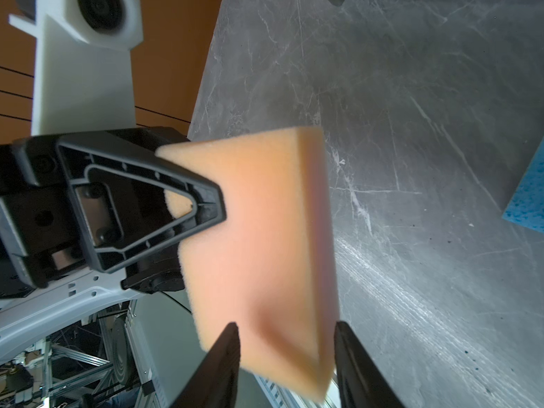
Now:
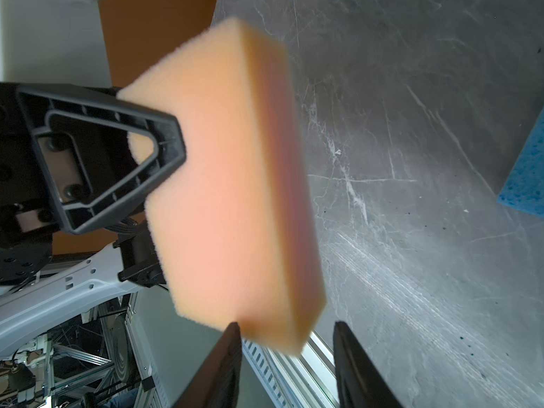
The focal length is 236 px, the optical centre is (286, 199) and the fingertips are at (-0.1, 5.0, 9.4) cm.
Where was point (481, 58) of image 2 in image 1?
[487, 73]
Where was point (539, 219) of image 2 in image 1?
out of view
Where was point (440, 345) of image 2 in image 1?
[445, 358]
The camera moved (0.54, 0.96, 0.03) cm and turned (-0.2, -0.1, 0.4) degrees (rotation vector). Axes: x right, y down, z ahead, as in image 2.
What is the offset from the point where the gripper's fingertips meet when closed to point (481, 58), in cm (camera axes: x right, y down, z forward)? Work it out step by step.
Same point in image 1: (487, 73)
Lens distortion: small
With the camera's turn undone = (487, 73) rotated by (0.2, 0.1, -0.4) degrees = (487, 70)
Disparity in y = 70 - 58 = 12 px
Pixels from centre = 70 - 199 = -129 px
Depth = (focal length * move down - pixels from centre * move ahead) / disparity = (236 * 0.96 - (-129) * 0.03) / 12 = (226.56 - (-3.87)) / 12 = 230.43 / 12 = 19.2 cm
Right of the camera: about 15.9 cm
Down from the camera: about -10.8 cm
Offset = (right, down, depth) - fingertips = (15.9, -10.8, 19.2) - (-0.1, 5.0, 9.4) = (16.0, -15.8, 9.8) cm
Between the fingers? no
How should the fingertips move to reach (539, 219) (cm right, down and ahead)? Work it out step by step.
Same point in image 1: out of view, so can't triangulate
Depth by eye: about 17.2 cm
Right of the camera = (x - centre x) * depth / focal length = (539 - 286) * 17.2 / 236 = 18.4 cm
Down from the camera = (y - centre y) * depth / focal length = (219 - 199) * 17.2 / 236 = 1.5 cm
Offset = (right, down, depth) - fingertips = (18.4, 1.5, 17.2) - (-0.1, 5.0, 9.4) = (18.5, -3.5, 7.8) cm
Between the fingers? no
